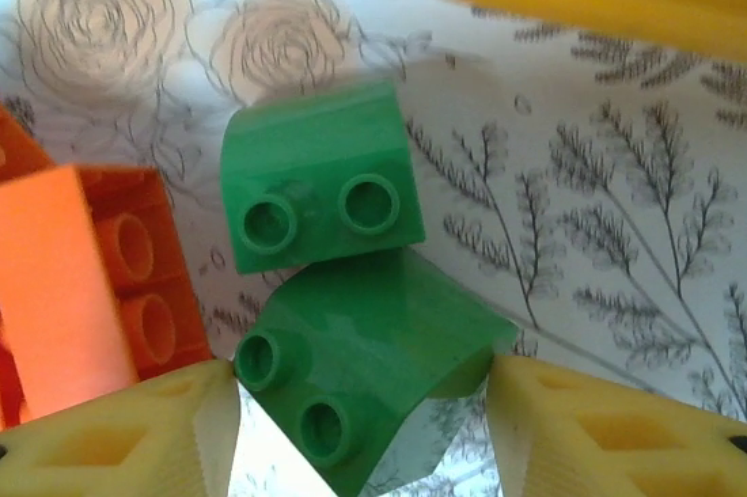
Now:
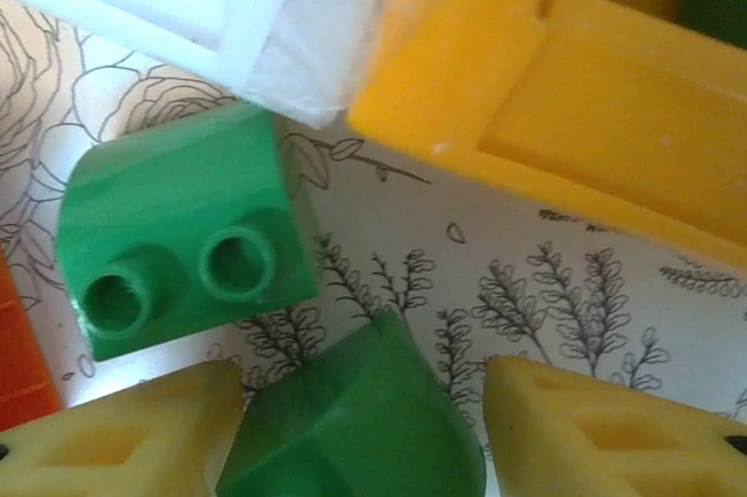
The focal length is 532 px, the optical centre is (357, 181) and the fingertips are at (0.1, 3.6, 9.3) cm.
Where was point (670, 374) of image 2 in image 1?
[740, 208]
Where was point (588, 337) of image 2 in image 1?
[657, 183]
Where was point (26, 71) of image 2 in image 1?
[147, 19]
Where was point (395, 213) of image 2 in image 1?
[467, 94]
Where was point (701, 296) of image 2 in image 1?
out of view
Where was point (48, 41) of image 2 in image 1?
out of view
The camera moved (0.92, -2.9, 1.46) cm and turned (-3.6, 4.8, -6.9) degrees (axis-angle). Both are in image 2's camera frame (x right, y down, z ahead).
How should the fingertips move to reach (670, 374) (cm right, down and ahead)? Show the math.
Match in image 1: (740, 208)
Lens distortion: small
Corrected for the turn = (740, 208) rotated by (3.6, -4.8, 6.9) degrees = (671, 215)
Disparity in y = 215 - 374 = -159 px
Pixels from centre = 215 - 181 = 34 px
Depth = (focal length * move down - pixels from centre * move ahead) / disparity = (532 * (-2.9) - 34 * 1.46) / (-159) = (-1542.8 - 49.64) / (-159) = -1592.44 / (-159) = 10.0 cm
Right of the camera = (x - centre x) * depth / focal length = (670 - 357) * 10.0 / 532 = 5.9 cm
Down from the camera = (y - centre y) * depth / focal length = (374 - 181) * 10.0 / 532 = 3.6 cm
Offset = (right, down, depth) - fingertips = (5.9, 3.6, 10.0) - (0.1, 3.6, 9.3) = (5.8, 0.0, 0.7) cm
Between the fingers? no
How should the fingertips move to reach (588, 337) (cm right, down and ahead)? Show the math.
Match in image 1: (657, 183)
Lens distortion: small
Corrected for the turn = (657, 183) rotated by (3.6, -4.8, 6.9) degrees = (600, 182)
Disparity in y = 182 - 337 = -155 px
Pixels from centre = 182 - 181 = 1 px
Depth = (focal length * move down - pixels from centre * move ahead) / disparity = (532 * (-2.9) - 1 * 1.46) / (-155) = (-1542.8 - 1.46) / (-155) = -1544.26 / (-155) = 10.0 cm
Right of the camera = (x - centre x) * depth / focal length = (588 - 357) * 10.0 / 532 = 4.3 cm
Down from the camera = (y - centre y) * depth / focal length = (337 - 181) * 10.0 / 532 = 2.9 cm
Offset = (right, down, depth) - fingertips = (4.3, 2.9, 10.0) - (0.1, 3.6, 9.3) = (4.2, -0.7, 0.7) cm
Between the fingers? maybe
